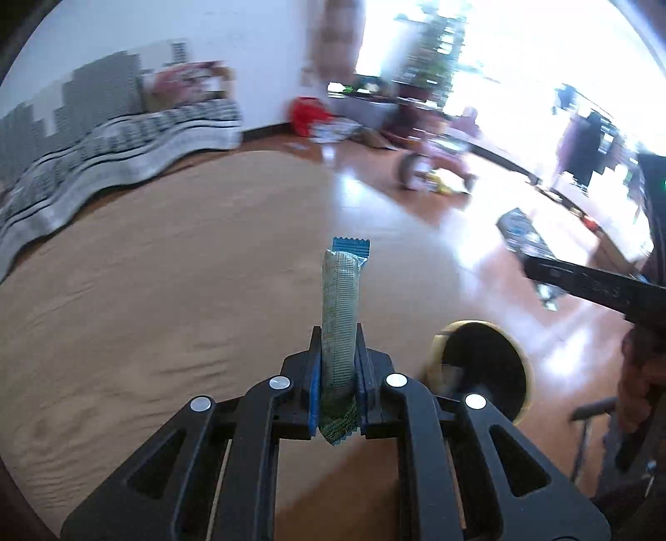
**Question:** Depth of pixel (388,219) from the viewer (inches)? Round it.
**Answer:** 14 inches

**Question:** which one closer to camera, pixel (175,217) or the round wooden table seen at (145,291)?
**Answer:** The round wooden table seen at (145,291)

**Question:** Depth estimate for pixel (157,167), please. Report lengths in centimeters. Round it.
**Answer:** 74 centimeters

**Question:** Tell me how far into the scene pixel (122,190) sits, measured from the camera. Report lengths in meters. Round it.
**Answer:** 0.67 meters

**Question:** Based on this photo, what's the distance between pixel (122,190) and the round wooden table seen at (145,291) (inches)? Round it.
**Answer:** 31 inches

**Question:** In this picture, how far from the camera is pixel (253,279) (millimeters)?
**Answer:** 253 millimeters

